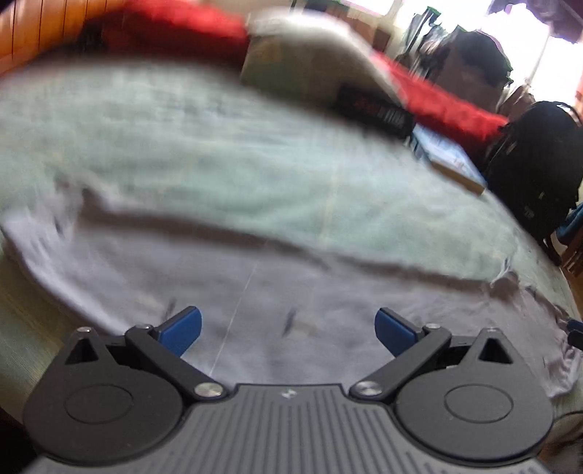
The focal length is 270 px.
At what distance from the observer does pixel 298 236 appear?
0.229 m

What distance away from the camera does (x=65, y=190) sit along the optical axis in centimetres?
17.0

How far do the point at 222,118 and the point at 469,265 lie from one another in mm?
416

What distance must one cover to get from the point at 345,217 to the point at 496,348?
23.4 centimetres

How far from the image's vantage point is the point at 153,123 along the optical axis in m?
0.305

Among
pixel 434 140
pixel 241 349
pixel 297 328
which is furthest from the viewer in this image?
pixel 434 140

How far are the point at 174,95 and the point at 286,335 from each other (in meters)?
0.440

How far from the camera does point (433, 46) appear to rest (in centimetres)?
118.2

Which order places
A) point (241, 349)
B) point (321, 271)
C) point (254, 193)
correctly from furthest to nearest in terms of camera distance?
point (254, 193)
point (321, 271)
point (241, 349)

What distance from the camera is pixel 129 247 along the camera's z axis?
0.172 metres

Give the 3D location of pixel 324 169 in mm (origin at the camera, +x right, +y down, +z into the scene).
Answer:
(48, -103, 352)

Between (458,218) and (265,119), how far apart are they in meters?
0.371

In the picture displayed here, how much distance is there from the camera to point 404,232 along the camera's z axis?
308 millimetres

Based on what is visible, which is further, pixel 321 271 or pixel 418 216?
pixel 418 216

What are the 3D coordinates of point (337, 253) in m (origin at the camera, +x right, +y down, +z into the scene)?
(0.042, 0.007, 0.234)

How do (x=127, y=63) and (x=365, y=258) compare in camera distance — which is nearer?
(x=365, y=258)

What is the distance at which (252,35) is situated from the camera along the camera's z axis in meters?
0.590

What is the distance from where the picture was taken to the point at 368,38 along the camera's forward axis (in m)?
1.323

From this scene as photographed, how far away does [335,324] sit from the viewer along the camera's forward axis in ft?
0.615

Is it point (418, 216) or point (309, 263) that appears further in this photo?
point (418, 216)

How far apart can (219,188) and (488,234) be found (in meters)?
0.468

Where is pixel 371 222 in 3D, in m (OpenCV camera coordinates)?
(0.095, -0.026, 0.299)

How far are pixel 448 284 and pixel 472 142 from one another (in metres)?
0.750
